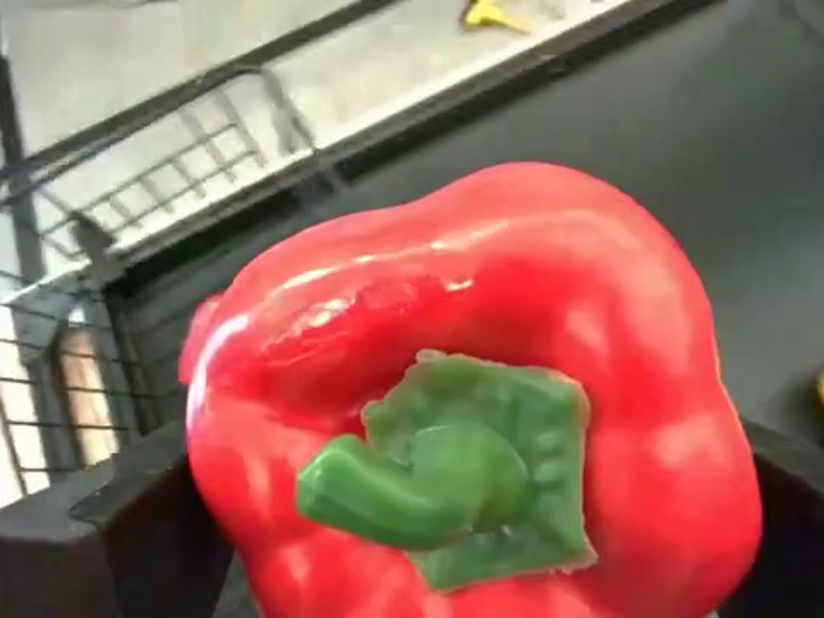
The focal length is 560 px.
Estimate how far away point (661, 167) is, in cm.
42.0
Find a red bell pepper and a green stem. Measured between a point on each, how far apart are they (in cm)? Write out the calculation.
Red bell pepper: pixel (502, 327), depth ≈ 6.9 cm
Green stem: pixel (442, 464), depth ≈ 6.6 cm
Gap across the image ≈ 1.8 cm
Depth gap = 6.9 − 6.6 = 0.3 cm
Total distance = √(gap across the image² + depth gap²) = √(1.8² + 0.3²) = 1.8 cm
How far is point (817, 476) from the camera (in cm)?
6.9
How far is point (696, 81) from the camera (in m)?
0.440
